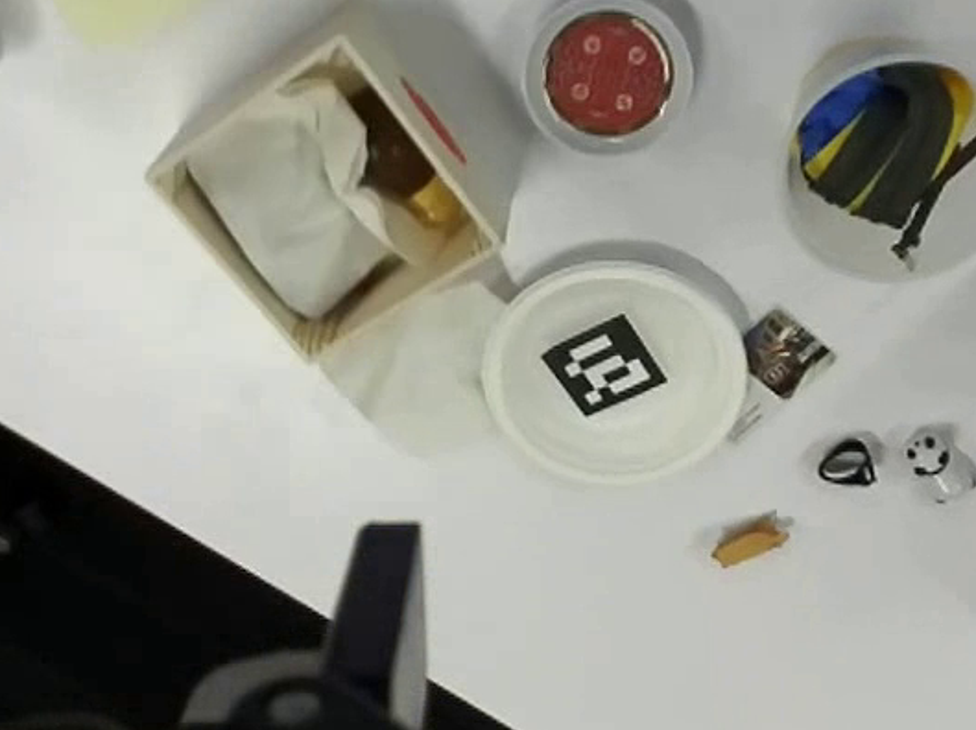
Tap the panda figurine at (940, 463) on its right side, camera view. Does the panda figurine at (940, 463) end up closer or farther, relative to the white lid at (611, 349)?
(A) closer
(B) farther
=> A
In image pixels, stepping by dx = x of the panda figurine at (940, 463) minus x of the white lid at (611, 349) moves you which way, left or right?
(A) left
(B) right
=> B
